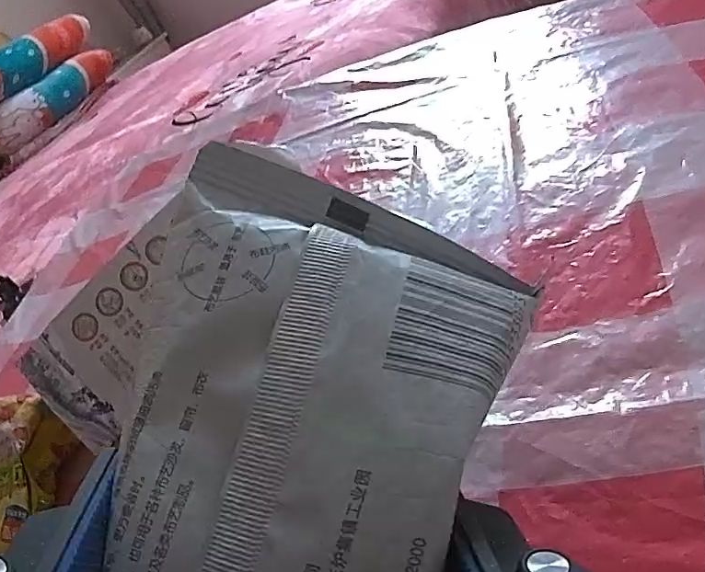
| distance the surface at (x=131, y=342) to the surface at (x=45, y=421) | 5.9 cm |
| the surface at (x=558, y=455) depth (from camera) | 14.2 cm |
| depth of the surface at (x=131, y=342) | 20.3 cm |
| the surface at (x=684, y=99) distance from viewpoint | 22.8 cm |
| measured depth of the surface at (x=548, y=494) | 13.5 cm |
